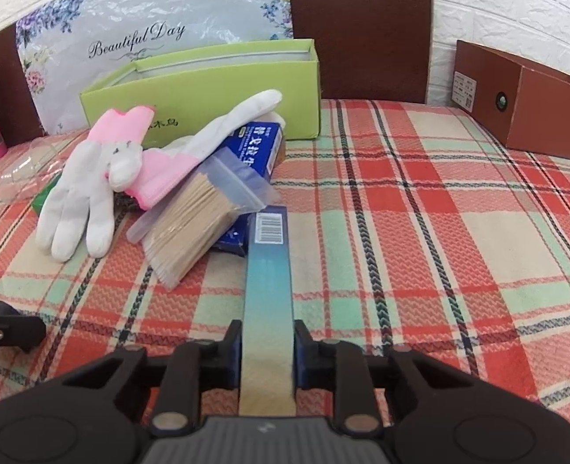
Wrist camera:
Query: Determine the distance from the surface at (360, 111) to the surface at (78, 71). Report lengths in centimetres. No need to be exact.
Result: Roughly 46 centimetres in a straight line.
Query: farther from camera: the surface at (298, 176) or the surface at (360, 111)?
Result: It's the surface at (360, 111).
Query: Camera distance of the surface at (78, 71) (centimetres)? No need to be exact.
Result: The camera is 42 centimetres from the surface at (78, 71).
